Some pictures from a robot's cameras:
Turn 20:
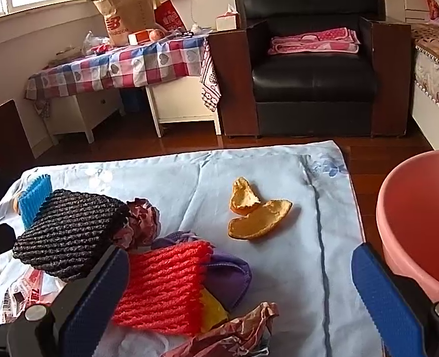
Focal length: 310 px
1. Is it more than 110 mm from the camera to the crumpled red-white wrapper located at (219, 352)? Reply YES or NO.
YES.
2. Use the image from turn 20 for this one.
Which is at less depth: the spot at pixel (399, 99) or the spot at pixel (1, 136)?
The spot at pixel (1, 136), I think.
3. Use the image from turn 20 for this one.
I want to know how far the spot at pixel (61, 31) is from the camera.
Its depth is about 1899 mm.
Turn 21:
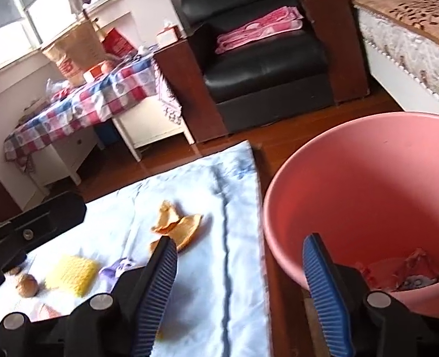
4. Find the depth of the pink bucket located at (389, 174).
327 mm from the camera.
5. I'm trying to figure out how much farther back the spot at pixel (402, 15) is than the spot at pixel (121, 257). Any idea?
Around 318 mm deeper.
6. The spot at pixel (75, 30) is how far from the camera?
The depth is 1652 mm.
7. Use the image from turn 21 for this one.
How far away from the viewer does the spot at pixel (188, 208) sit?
It's about 370 mm away.
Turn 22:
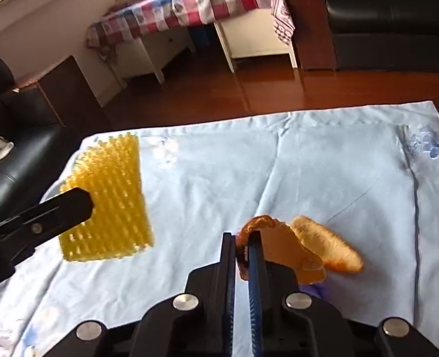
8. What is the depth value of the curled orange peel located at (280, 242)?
Maybe 139 mm.
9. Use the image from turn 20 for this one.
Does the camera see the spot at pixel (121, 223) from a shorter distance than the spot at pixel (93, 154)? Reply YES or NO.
YES.
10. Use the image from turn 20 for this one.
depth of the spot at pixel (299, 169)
I'd estimate 339 mm.
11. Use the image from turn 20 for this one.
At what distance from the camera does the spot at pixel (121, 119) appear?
Its depth is about 2124 mm.
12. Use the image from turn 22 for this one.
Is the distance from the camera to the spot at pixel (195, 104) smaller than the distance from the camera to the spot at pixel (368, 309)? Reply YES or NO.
NO.
